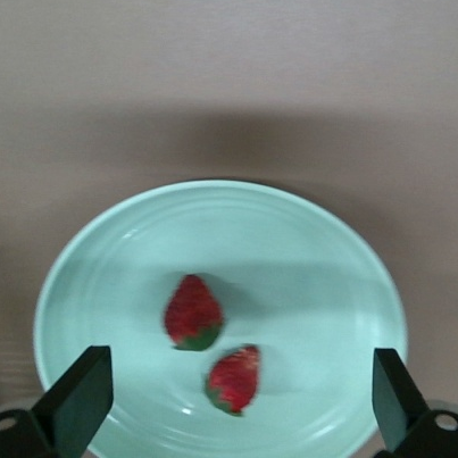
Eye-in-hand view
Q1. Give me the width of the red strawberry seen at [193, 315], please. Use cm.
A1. It's about 3.0cm across.

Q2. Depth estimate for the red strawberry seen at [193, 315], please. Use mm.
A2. Around 227mm.

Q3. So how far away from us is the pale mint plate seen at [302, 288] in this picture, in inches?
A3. Roughly 9.8in.

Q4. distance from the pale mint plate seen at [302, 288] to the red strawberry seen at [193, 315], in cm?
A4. I get 6.2cm.

